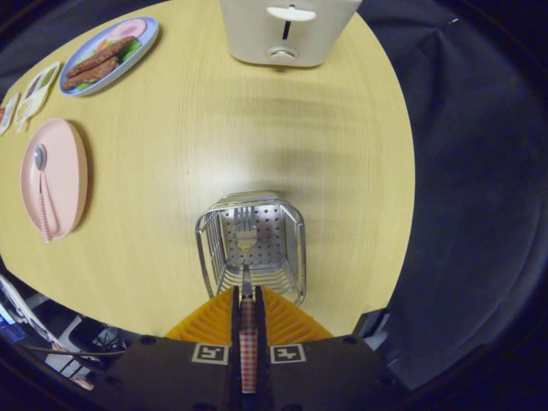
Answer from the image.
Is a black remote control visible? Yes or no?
no
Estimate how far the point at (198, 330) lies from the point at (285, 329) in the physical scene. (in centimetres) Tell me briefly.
The point at (285, 329) and the point at (198, 330) are 4.3 centimetres apart.
